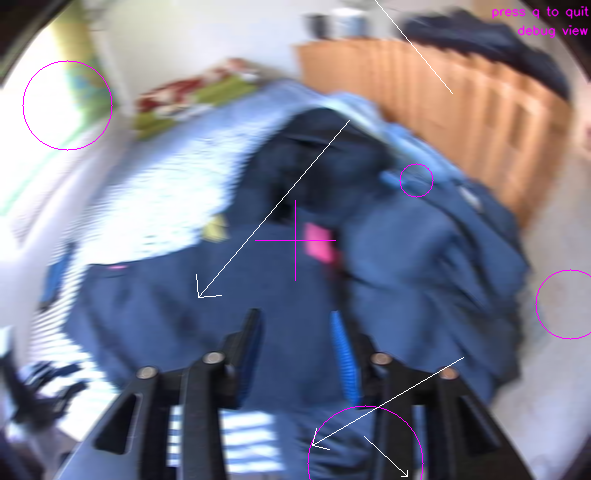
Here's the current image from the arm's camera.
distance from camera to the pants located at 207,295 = 29 cm
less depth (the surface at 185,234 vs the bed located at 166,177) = the surface at 185,234
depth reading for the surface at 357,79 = 58 cm
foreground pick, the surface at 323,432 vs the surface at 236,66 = the surface at 323,432
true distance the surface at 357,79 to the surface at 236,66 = 92 cm
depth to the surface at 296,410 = 21 cm
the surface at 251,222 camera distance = 32 cm
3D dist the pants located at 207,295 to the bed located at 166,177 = 56 cm
